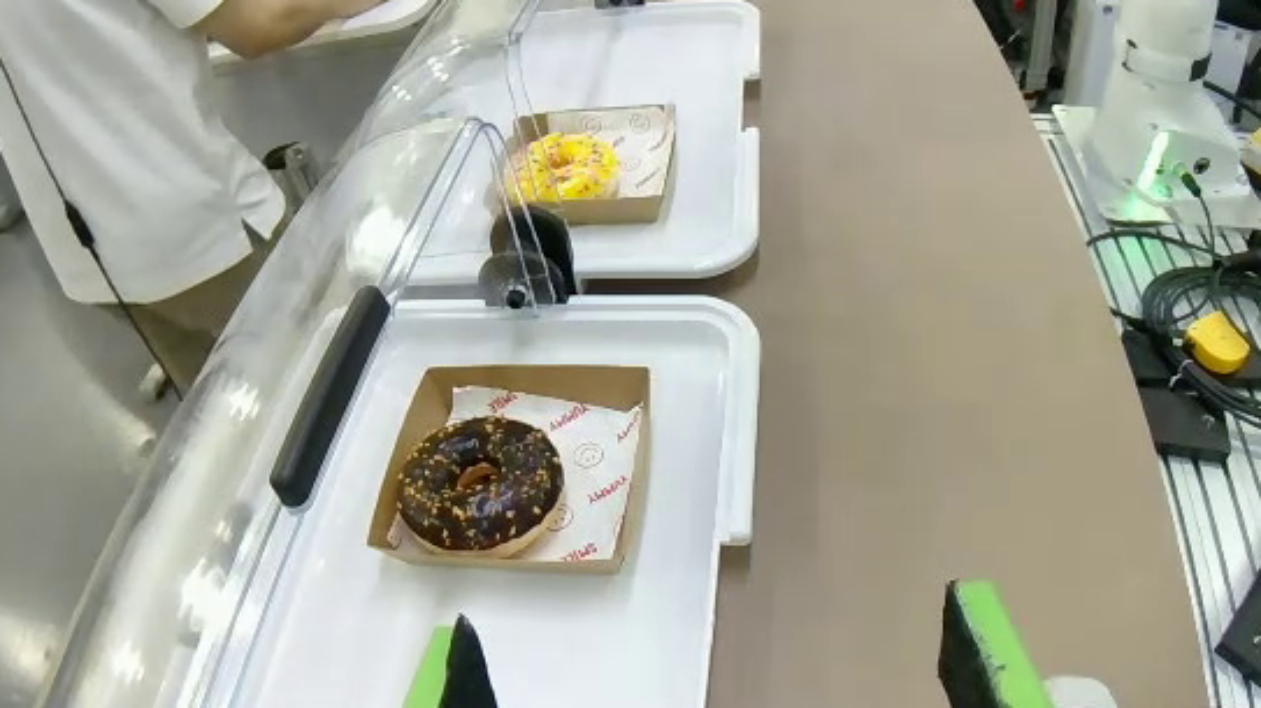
> The chocolate donut near column 481, row 481 — how wide is it in reality, in cm? Number only.
8.9
> Which is farther out, the chocolate donut near column 481, row 481 or the yellow plug near column 1220, row 347?
yellow plug
